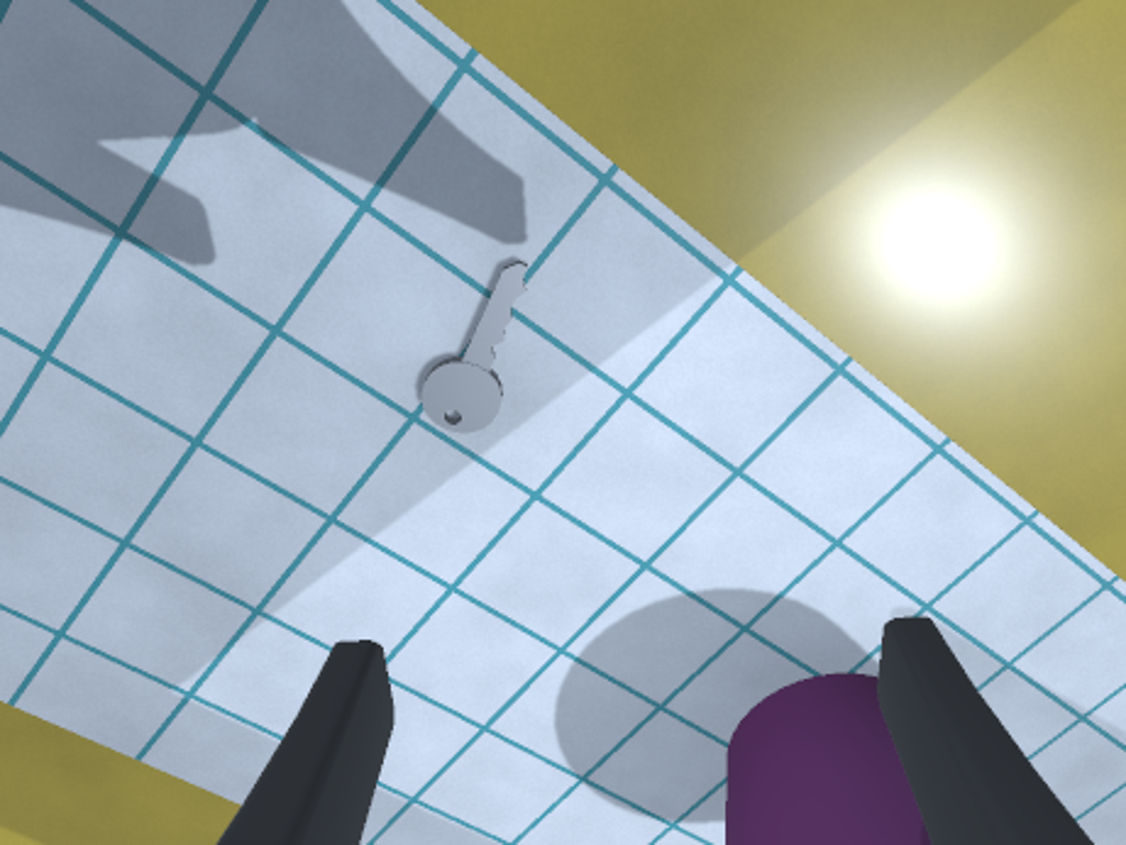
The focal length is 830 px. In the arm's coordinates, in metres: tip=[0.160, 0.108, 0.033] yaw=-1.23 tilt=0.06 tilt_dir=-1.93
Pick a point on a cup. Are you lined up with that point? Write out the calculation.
Cup: pixel (826, 826)
Going straight down, the gripper lands at: (603, 346)
Error right in the picture: about 0.045 m
Error up in the picture: about -0.104 m
Picture right, in the arm's axes = (cos(yaw), sin(yaw)) = (cos(-1.23), sin(-1.23)) = (0.334, -0.942)
Picture up, in the arm's axes = (-sin(yaw), cos(yaw)) = (0.942, 0.334)
Move = error right * picture right + error up * picture up = 0.045 * (0.334, -0.942) + (-0.104) * (0.942, 0.334) = (-0.083, -0.077) m
New position = tip + move = (0.160, 0.108) + (-0.083, -0.077) = (0.077, 0.031) m
Distance to move = sqrt((-0.083)^2 + (-0.077)^2) = 0.113 m
Lined up (within 0.02 m)? 0.113 >= 0.02, so no
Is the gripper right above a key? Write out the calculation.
Key: pixel (472, 369)
Going straight down, the gripper lands at: (603, 346)
Error right in the picture: about -0.031 m
Error up in the picture: about -0.003 m
Picture right, in the arm's axes = (cos(yaw), sin(yaw)) = (cos(-1.23), sin(-1.23)) = (0.334, -0.942)
Picture up, in the arm's axes = (-sin(yaw), cos(yaw)) = (0.942, 0.334)
Move = error right * picture right + error up * picture up = -0.031 * (0.334, -0.942) + (-0.003) * (0.942, 0.334) = (-0.013, 0.028) m
New position = tip + move = (0.160, 0.108) + (-0.013, 0.028) = (0.147, 0.136) m
Distance to move = sqrt((-0.013)^2 + 0.028^2) = 0.031 m
Lined up (within 0.02 m)? 0.031 >= 0.02, so no
